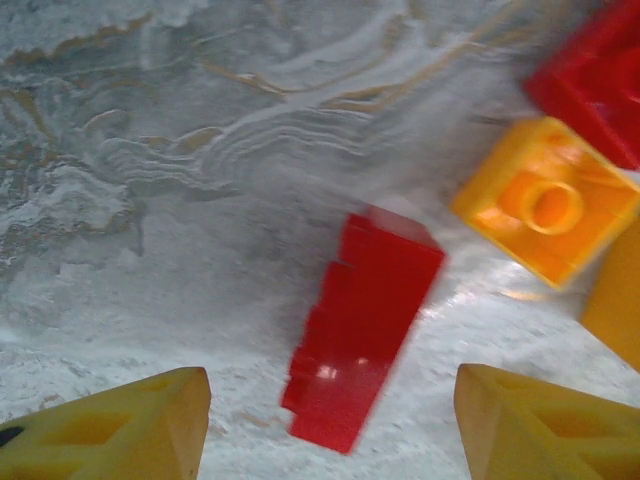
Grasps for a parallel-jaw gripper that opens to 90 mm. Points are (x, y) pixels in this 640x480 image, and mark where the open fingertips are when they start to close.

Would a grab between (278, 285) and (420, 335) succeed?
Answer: Yes

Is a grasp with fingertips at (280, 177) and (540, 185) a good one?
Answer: No

